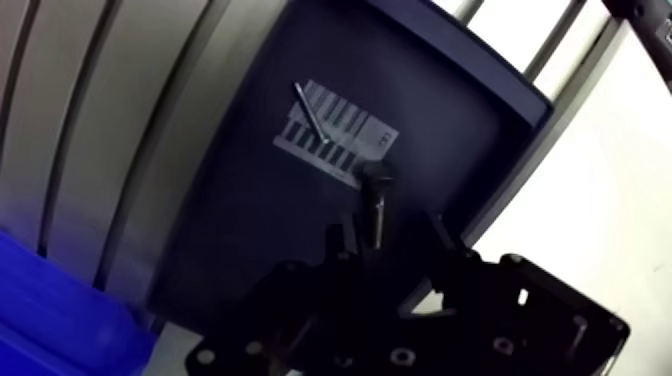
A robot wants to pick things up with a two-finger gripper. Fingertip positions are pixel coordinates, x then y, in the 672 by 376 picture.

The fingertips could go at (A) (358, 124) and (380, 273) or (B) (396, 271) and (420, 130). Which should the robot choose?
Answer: A

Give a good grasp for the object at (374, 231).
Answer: [[371, 143], [374, 260]]

